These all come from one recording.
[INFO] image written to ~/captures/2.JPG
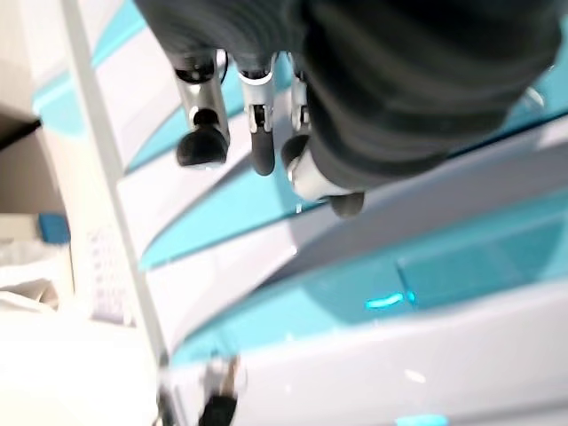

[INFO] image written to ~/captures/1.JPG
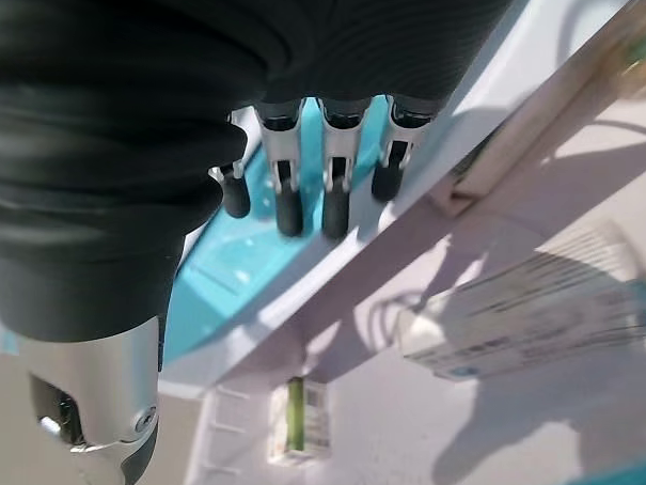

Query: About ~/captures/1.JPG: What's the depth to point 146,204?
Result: about 5.0 cm
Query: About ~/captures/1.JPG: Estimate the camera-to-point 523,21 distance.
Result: about 11.1 cm
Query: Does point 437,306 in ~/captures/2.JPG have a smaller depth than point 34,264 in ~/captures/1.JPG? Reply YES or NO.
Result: NO
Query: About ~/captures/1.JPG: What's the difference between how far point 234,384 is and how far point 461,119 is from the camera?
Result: about 18.9 cm
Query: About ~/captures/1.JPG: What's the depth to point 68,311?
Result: about 5.1 cm
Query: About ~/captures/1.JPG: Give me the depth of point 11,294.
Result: about 4.9 cm
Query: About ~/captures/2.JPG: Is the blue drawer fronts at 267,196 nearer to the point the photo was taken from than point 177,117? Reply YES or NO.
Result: YES
